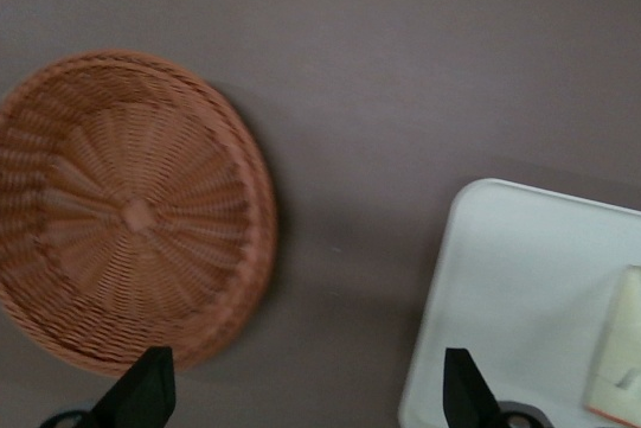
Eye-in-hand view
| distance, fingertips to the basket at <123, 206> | 14.1 inches |
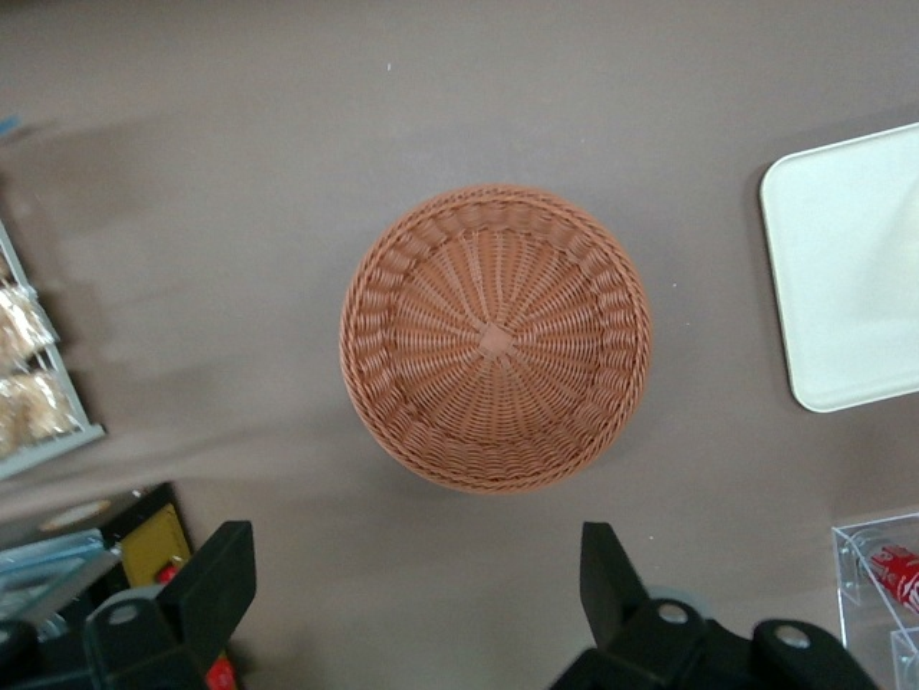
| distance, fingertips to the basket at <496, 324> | 16.3 inches |
